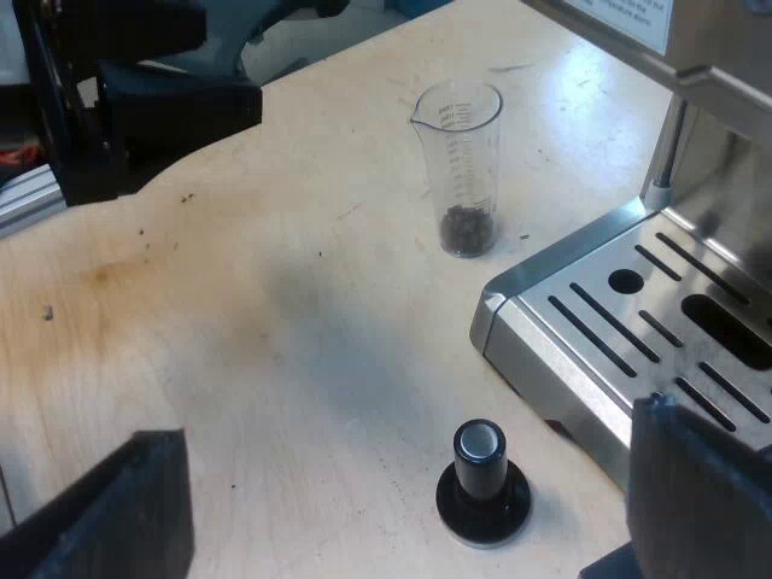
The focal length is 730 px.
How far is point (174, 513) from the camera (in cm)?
10.1
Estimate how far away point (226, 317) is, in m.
0.506
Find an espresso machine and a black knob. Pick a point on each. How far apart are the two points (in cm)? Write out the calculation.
Espresso machine: at (647, 304), depth ~ 40.2 cm
Black knob: at (484, 493), depth ~ 36.8 cm
Difference in the image plane ~ 13.2 cm
Depth difference = 40.2 - 36.8 = 3.4 cm
Distance = sqrt(difference in the image plane**2 + depth difference**2) = sqrt(13.2**2 + 3.4**2) = 13.6 cm
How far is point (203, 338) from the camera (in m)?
0.496
